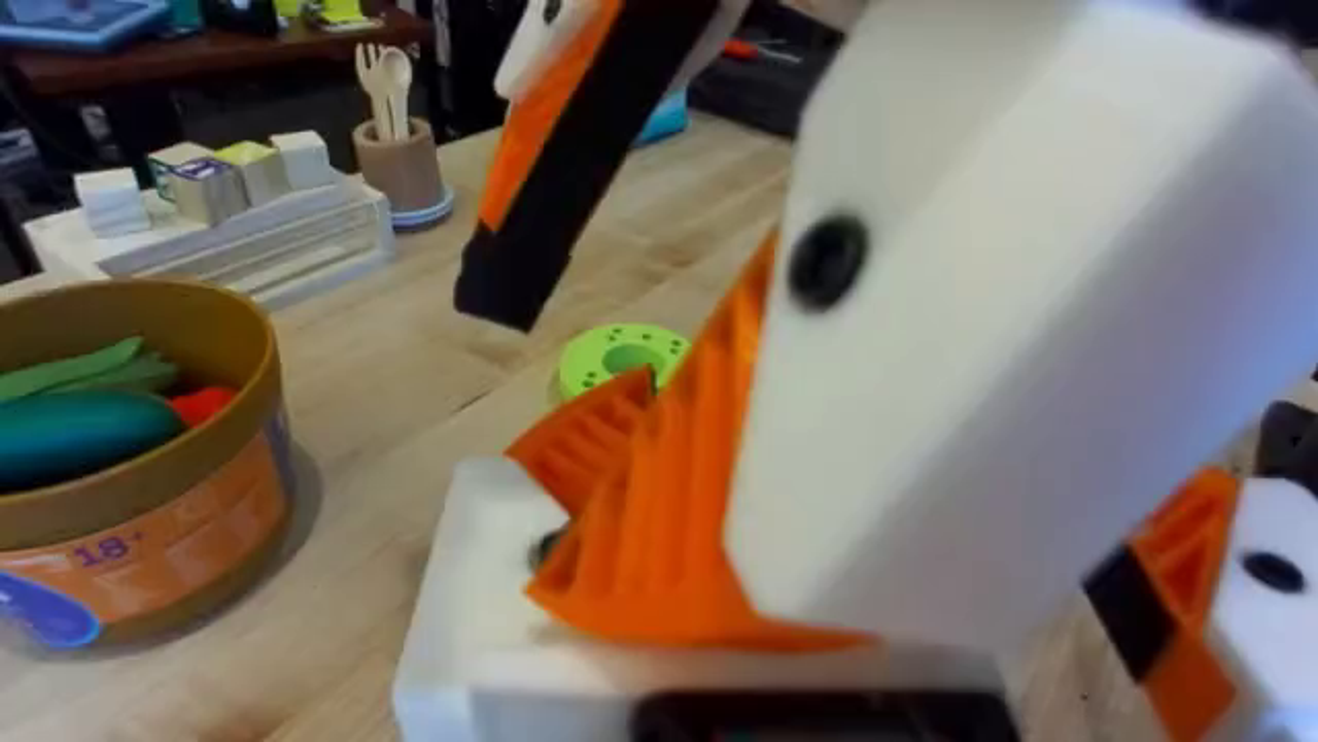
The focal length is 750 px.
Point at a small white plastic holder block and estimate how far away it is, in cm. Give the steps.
Pixel: (299, 145)
Edge pixels: (294, 132), (316, 185)
Span in pixels = √((316 − 294)² + (185 − 132)²) = 57 px
Actual span ≈ 3.8 cm
Distance = focal length × actual span / span in pixels = 750 × 3.8 / 57 = 50.0 cm
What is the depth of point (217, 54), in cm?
124.7
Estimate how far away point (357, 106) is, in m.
3.12
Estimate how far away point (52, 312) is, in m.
0.33
